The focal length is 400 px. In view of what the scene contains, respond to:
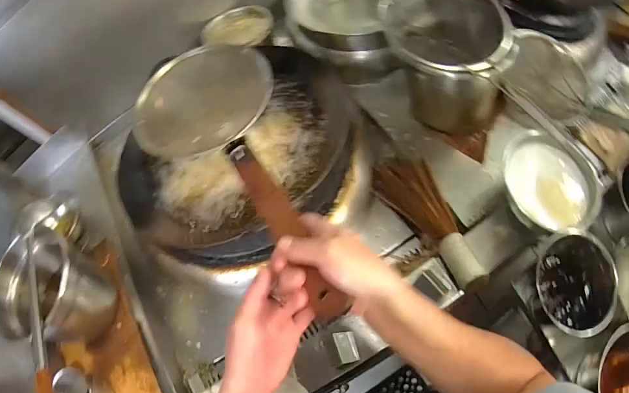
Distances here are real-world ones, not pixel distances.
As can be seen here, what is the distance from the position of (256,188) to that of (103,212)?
0.59 m

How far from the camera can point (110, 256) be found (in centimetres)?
78.1

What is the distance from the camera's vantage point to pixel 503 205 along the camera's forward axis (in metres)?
0.69

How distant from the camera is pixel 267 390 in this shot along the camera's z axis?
361 millimetres

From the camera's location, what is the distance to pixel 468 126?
733 mm

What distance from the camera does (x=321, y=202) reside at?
0.69 metres

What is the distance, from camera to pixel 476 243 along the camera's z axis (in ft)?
2.12

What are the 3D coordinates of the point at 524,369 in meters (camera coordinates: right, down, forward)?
(0.223, 0.160, 0.335)

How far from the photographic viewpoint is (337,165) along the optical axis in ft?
2.29

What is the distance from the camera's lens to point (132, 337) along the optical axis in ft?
2.27

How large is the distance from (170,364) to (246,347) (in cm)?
49.5

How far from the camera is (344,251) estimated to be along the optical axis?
1.148 ft

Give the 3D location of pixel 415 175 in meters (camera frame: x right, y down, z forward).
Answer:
(0.181, -0.040, 0.696)

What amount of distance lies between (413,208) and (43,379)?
685 millimetres

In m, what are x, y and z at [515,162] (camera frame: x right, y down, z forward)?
(0.342, -0.066, 0.608)
